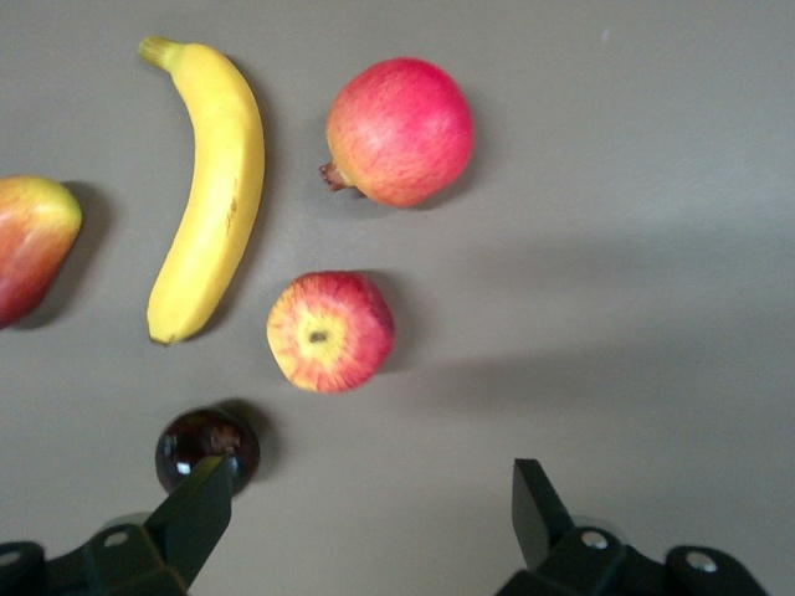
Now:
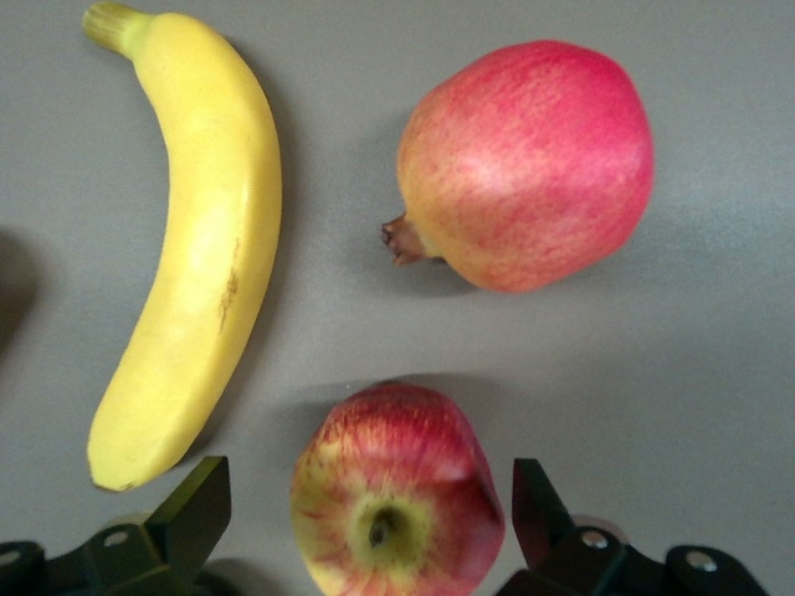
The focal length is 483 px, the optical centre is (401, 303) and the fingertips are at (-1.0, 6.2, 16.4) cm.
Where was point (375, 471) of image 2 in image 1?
[312, 301]
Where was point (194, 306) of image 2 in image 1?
[210, 219]
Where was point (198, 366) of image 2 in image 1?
[213, 257]
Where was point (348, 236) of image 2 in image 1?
[307, 181]
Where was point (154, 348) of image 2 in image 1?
[187, 245]
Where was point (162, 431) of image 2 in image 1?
[193, 298]
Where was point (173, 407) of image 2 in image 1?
[199, 283]
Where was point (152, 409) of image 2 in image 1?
[186, 284]
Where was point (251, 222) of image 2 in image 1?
[244, 168]
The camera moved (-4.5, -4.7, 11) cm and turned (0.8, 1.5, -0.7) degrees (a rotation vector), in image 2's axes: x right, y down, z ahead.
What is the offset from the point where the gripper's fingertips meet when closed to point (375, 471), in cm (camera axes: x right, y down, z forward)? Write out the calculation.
Same point in image 1: (312, 301)
Lens distortion: small
Corrected for the turn = (312, 301) rotated by (-0.8, -1.5, 0.7) degrees = (299, 307)
Disparity in y = 307 - 471 = -164 px
Pixels from centre = 307 - 303 = 4 px
Depth = (focal length * move down - pixels from centre * move ahead) / disparity = (483 * (-4.7) - 4 * 11) / (-164) = (-2270.1 - 44) / (-164) = -2314.1 / (-164) = 14.1 cm
Right of the camera = (x - centre x) * depth / focal length = (375 - 401) * 14.1 / 483 = -0.8 cm
Down from the camera = (y - centre y) * depth / focal length = (471 - 303) * 14.1 / 483 = 4.9 cm
Offset = (right, down, depth) - fingertips = (-0.8, 4.9, 14.1) - (-1.0, 6.2, 16.4) = (0.2, -1.3, -2.3) cm
Between the fingers? maybe
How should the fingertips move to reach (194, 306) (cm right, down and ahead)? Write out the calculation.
Same point in image 1: (210, 219)
Lens distortion: small
Corrected for the turn = (210, 219) rotated by (-0.8, -1.5, 0.7) degrees = (197, 223)
Disparity in y = 223 - 306 = -83 px
Pixels from centre = 223 - 303 = -80 px
Depth = (focal length * move down - pixels from centre * move ahead) / disparity = (483 * (-4.7) - (-80) * 11) / (-83) = (-2270.1 - (-880)) / (-83) = -1390.1 / (-83) = 16.7 cm
Right of the camera = (x - centre x) * depth / focal length = (194 - 401) * 16.7 / 483 = -7.2 cm
Down from the camera = (y - centre y) * depth / focal length = (306 - 303) * 16.7 / 483 = 0.1 cm
Offset = (right, down, depth) - fingertips = (-7.2, 0.1, 16.7) - (-1.0, 6.2, 16.4) = (-6.2, -6.1, 0.3) cm
Between the fingers? no
